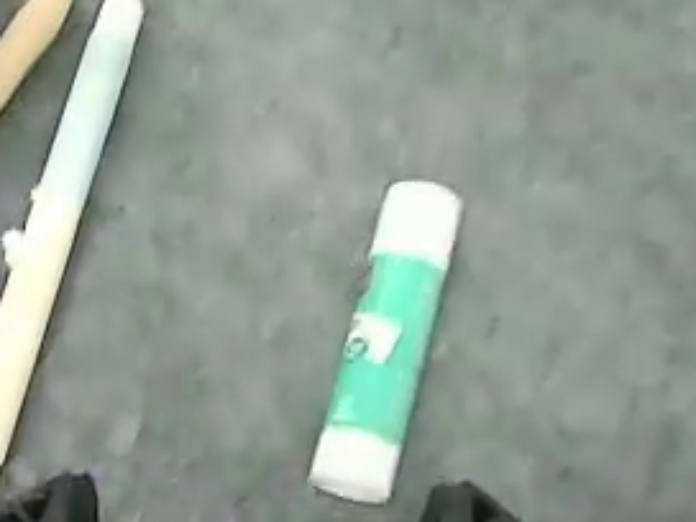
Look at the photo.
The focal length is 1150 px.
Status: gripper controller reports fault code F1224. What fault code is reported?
F1224
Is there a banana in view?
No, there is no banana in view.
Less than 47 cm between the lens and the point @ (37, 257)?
yes
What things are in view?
A green and white tube, a long pale stick-like object, part of a tan object, and dark gripper tips
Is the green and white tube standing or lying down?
Lying down
